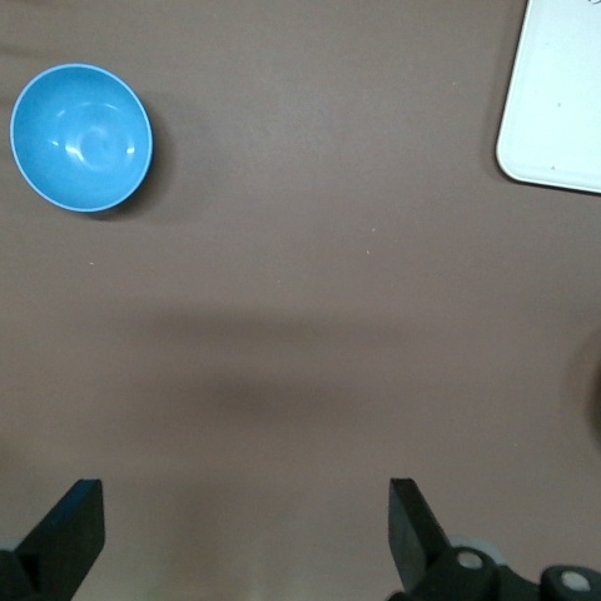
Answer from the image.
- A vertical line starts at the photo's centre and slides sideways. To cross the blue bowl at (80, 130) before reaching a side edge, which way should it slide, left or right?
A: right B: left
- B
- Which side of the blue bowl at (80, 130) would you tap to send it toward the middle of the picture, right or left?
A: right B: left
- B
